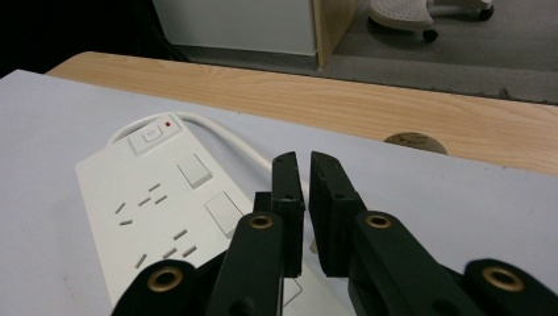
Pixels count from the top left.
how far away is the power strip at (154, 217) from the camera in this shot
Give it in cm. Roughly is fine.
Close to 17cm.
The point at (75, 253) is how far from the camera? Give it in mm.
About 190mm from the camera.
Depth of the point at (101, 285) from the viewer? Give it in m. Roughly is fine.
Depth: 0.17m.
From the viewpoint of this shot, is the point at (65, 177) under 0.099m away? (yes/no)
no
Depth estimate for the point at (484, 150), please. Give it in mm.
Around 214mm.
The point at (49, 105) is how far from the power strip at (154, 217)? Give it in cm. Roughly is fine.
Roughly 28cm in a straight line.
